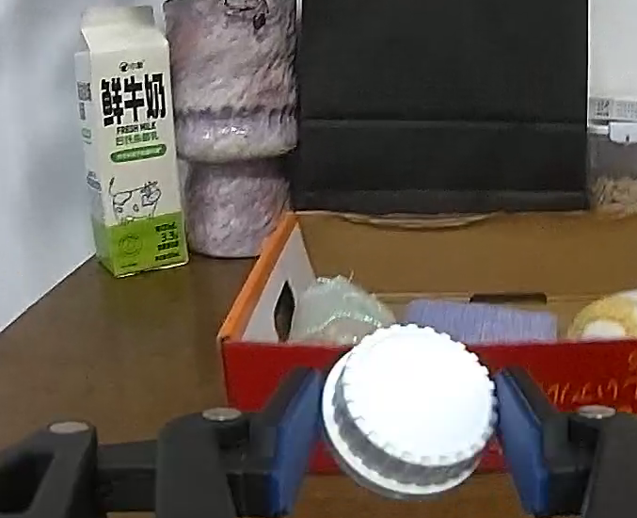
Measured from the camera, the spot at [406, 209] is 24.7 inches away.
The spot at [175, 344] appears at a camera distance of 18.9 inches.
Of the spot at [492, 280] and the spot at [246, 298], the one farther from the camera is the spot at [492, 280].
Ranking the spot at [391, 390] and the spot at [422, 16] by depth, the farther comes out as the spot at [422, 16].
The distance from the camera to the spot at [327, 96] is 24.1 inches.
